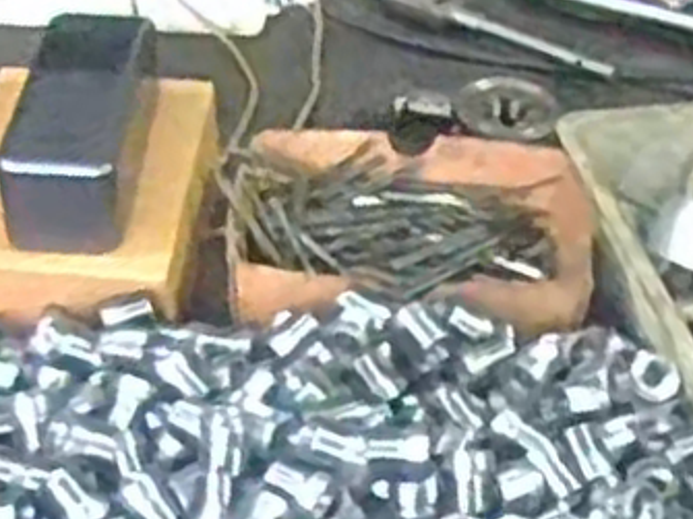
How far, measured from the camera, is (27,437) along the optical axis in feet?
1.74

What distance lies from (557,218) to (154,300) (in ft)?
0.72

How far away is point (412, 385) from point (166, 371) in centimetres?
10.8

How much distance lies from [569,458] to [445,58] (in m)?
0.39

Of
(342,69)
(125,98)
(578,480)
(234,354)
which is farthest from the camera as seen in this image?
(342,69)

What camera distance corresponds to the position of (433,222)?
699 millimetres

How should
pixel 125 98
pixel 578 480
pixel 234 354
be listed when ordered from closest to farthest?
pixel 578 480 → pixel 234 354 → pixel 125 98

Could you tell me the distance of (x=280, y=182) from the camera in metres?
0.70

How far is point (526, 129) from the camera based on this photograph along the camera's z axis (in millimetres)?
791

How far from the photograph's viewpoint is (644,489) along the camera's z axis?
21.23 inches

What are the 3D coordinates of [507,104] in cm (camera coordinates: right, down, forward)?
(9.2, -8.9, 80.0)

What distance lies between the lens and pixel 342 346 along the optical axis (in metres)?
0.59

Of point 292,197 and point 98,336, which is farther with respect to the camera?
point 292,197

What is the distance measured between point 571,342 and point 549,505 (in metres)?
0.11

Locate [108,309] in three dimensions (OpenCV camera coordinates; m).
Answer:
(-0.105, 0.022, 0.604)

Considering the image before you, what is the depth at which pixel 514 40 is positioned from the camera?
35.01 inches

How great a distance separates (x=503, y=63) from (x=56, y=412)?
17.39 inches

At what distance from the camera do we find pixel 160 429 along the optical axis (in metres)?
0.54

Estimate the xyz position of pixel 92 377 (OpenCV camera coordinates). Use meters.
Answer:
(-0.105, 0.049, 0.564)

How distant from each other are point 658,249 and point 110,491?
0.30 metres

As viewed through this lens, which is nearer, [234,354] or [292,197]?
[234,354]

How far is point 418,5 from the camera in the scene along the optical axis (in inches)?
36.12

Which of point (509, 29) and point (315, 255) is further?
point (509, 29)
